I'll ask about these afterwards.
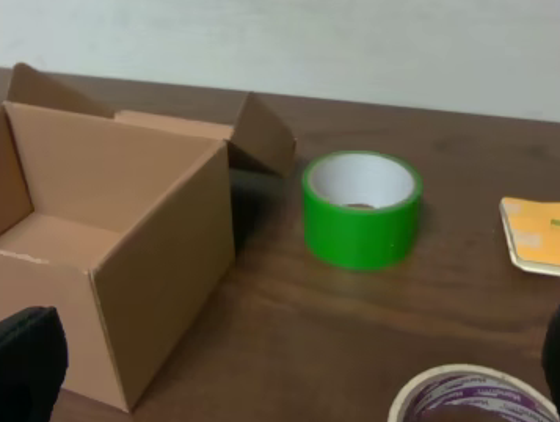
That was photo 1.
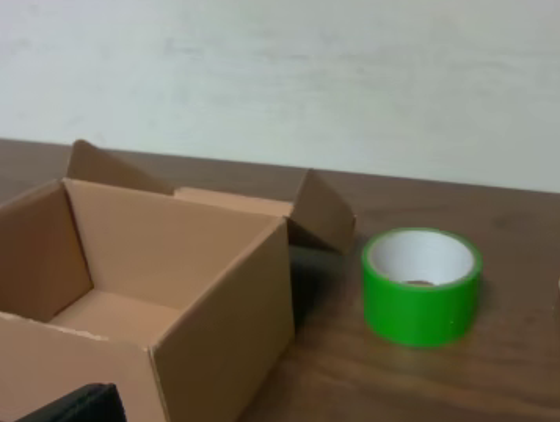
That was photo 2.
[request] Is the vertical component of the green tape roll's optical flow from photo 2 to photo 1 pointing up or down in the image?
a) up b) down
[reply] a
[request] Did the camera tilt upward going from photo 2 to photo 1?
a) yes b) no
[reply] b
